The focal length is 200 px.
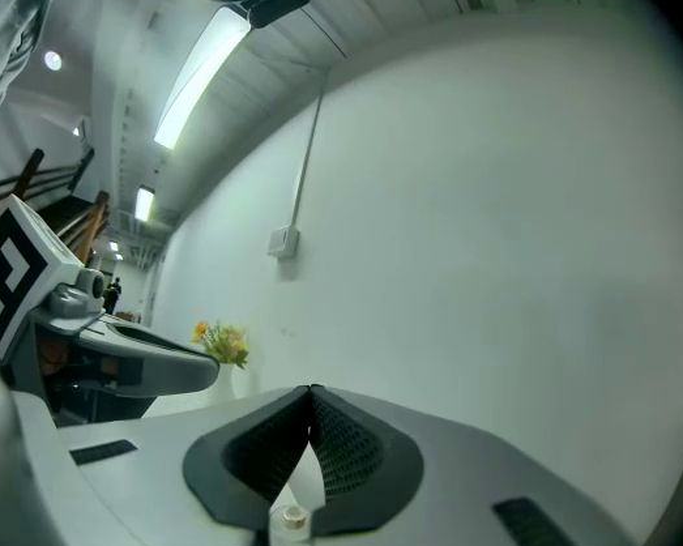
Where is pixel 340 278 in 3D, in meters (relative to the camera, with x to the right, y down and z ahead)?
(-0.003, 0.014, 0.459)

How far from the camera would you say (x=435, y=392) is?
11.24 inches

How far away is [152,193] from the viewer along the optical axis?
153.8 centimetres

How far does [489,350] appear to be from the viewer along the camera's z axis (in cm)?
26.5

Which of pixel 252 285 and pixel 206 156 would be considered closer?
pixel 252 285

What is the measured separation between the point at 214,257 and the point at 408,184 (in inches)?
40.19

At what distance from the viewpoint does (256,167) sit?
0.971 m

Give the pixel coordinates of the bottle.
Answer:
(289, 529)

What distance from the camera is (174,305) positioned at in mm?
1349

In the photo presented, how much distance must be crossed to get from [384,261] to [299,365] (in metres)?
0.316

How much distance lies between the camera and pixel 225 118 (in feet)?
3.941

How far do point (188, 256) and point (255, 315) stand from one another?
129.7cm

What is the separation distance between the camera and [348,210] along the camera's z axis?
505mm

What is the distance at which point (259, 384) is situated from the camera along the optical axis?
50.6cm

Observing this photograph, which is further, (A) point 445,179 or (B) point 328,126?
(B) point 328,126

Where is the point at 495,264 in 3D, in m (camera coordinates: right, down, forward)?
(0.259, -0.016, 0.295)

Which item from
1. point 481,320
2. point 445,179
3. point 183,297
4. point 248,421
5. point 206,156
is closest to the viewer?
point 248,421

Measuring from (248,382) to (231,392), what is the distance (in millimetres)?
74
